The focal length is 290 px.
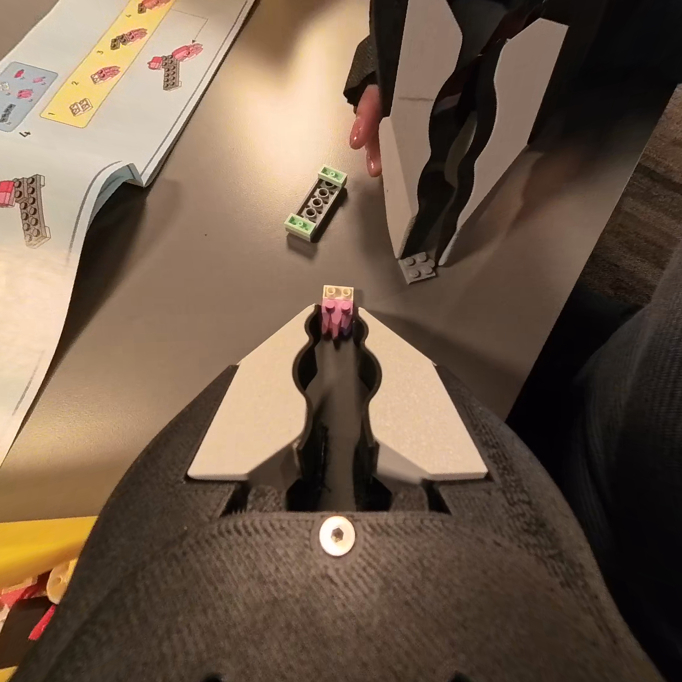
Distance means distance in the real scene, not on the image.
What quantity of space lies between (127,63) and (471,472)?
0.31 metres

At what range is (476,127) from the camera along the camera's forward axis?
5.55 inches

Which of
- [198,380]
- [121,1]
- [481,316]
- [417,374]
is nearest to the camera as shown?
[417,374]

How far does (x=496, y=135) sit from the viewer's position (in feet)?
0.43

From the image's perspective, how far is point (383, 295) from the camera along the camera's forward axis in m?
0.16

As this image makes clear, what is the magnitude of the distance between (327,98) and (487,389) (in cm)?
21.7

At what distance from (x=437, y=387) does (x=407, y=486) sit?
0.03m

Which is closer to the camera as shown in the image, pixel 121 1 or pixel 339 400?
pixel 339 400

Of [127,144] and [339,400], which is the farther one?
[127,144]

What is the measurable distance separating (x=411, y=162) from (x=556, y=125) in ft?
0.52

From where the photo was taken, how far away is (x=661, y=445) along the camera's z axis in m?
0.14

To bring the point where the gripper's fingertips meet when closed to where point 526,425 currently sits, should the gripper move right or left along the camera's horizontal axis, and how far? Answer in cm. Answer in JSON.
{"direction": "right", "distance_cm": 16.5}

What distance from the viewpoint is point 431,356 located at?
152mm

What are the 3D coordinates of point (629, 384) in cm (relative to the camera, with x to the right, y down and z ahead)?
(18.0, 2.7, 17.9)

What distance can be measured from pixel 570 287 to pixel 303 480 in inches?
7.25

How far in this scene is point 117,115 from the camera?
0.589 ft

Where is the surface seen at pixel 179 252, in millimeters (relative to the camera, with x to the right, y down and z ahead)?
(-89, -49, 158)

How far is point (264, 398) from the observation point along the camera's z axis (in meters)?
0.08

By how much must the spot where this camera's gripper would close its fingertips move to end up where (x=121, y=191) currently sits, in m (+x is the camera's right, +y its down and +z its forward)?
(-0.128, -0.071, 0.014)

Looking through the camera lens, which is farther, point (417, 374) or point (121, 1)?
point (121, 1)

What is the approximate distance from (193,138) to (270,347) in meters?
0.17

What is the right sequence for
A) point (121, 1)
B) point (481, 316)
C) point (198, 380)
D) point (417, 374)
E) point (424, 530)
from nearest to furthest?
point (424, 530) → point (417, 374) → point (198, 380) → point (481, 316) → point (121, 1)

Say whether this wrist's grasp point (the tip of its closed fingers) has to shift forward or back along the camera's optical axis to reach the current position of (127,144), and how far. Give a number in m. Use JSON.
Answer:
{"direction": "forward", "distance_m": 0.022}

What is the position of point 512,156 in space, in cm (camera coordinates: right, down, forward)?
(8.1, -8.7, 13.5)

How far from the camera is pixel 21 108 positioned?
176 millimetres

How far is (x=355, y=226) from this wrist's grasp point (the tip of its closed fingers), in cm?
5.7

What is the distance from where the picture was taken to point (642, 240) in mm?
1059
